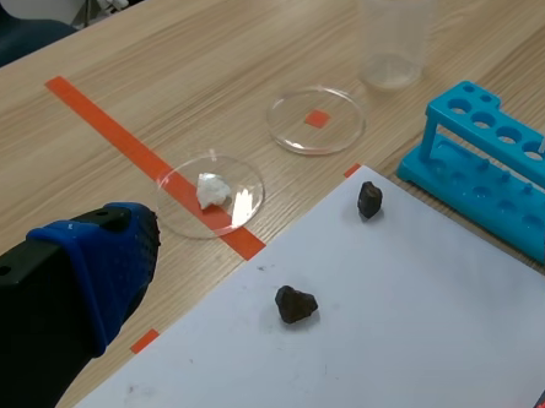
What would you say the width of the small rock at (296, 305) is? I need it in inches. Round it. My estimate is 1 inch.
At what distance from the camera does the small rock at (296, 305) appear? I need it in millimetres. The small rock at (296, 305) sits about 325 millimetres away.
